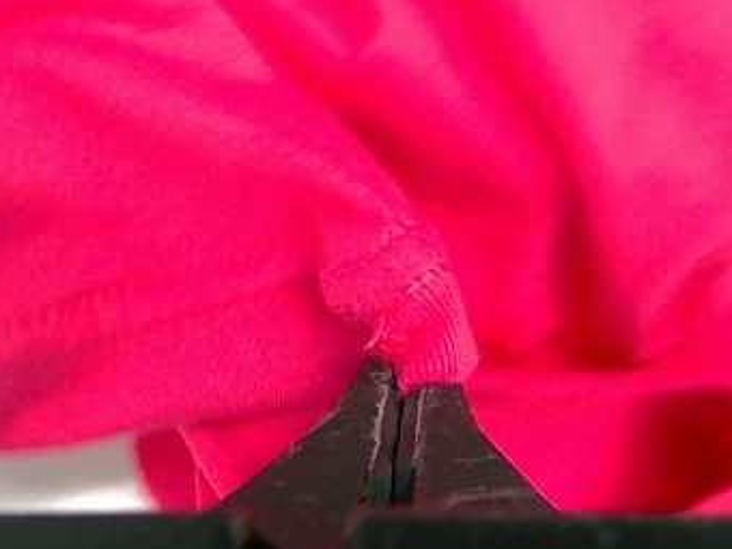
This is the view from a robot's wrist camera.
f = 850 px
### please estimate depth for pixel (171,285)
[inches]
6in

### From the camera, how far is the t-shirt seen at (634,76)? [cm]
16cm

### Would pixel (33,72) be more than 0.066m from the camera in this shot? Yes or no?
Yes

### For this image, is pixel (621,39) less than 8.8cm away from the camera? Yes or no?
No

